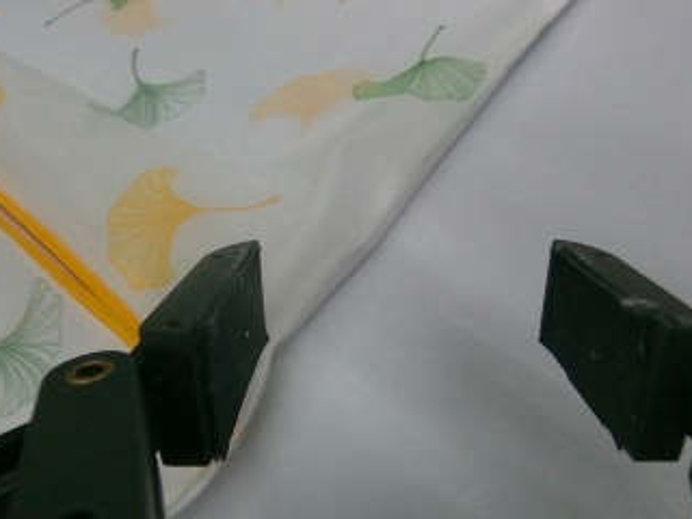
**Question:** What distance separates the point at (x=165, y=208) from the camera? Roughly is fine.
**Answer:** Roughly 19 centimeters.

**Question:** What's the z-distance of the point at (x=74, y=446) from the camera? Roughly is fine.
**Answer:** Roughly 6 centimeters.

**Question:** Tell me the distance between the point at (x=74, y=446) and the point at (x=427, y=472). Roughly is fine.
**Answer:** Roughly 10 centimeters.

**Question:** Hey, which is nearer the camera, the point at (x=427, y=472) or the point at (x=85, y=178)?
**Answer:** The point at (x=427, y=472).

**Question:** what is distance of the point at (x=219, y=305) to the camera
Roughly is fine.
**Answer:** Roughly 8 centimeters.

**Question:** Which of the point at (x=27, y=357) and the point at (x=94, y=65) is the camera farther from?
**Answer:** The point at (x=94, y=65).

